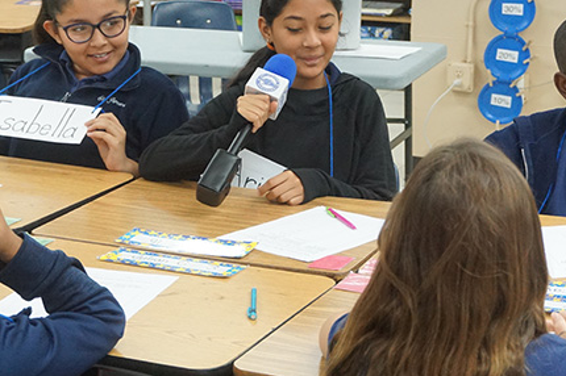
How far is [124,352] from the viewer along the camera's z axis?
1.58 meters

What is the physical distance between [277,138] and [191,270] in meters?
0.68

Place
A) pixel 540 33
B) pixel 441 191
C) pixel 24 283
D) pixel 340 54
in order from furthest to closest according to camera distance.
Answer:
pixel 540 33, pixel 340 54, pixel 24 283, pixel 441 191

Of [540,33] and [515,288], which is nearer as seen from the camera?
[515,288]

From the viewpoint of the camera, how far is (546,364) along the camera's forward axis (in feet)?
3.95

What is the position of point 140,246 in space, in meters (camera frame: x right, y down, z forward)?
(-0.27, 0.11, 2.04)

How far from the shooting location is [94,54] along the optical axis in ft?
8.52

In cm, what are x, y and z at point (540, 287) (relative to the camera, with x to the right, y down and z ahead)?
(29, 11, 123)

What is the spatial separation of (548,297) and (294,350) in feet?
1.43

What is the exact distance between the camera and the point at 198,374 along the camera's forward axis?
153 centimetres

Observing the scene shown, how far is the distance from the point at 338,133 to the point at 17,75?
86 centimetres

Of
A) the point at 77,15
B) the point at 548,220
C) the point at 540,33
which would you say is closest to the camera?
the point at 548,220

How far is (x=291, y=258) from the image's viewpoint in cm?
199

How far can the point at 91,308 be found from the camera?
158cm

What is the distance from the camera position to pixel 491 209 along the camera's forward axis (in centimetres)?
118

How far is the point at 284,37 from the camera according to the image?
2468 millimetres

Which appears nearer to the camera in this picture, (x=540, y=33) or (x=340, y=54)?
(x=340, y=54)

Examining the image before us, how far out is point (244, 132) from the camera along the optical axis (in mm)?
2236

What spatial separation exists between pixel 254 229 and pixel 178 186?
0.37 metres

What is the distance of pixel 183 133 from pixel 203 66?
3.72 ft

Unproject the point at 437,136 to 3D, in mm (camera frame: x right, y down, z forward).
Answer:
(681, -228, 4849)

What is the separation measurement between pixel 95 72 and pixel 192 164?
42cm

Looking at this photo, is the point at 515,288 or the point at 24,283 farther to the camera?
the point at 24,283
